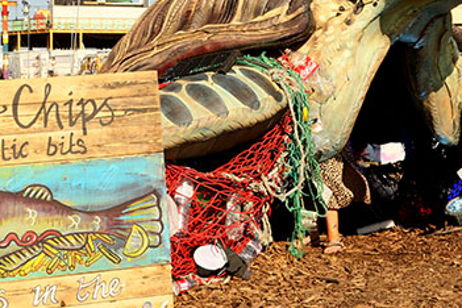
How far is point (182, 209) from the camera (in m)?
5.871
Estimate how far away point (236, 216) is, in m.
6.105
